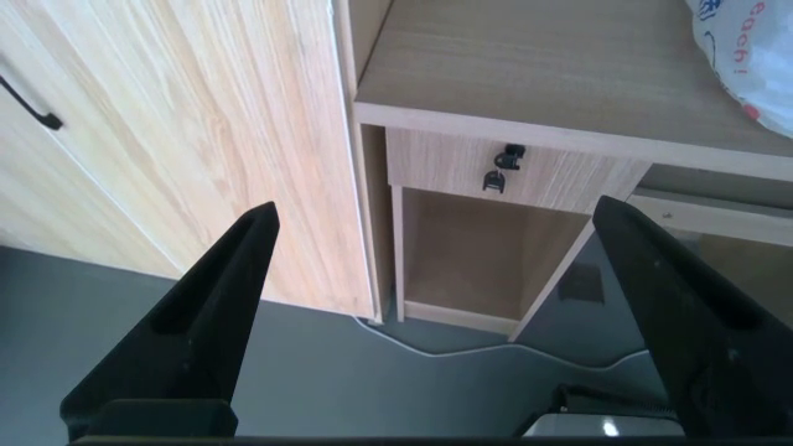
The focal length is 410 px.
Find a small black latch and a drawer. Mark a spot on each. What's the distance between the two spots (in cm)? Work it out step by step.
Small black latch: pixel (493, 177), depth: about 47.4 cm
Drawer: pixel (439, 162), depth: about 50.0 cm
Offset in the image plane: about 6.4 cm
Depth offset = 50.0 - 47.4 = 2.6 cm
Straight-line distance = sqrt(offset in the image plane^2 + depth offset^2) = sqrt(6.4^2 + 2.6^2) = 6.9 cm
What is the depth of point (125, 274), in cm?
115.6
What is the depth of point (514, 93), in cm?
43.2
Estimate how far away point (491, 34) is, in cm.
49.2
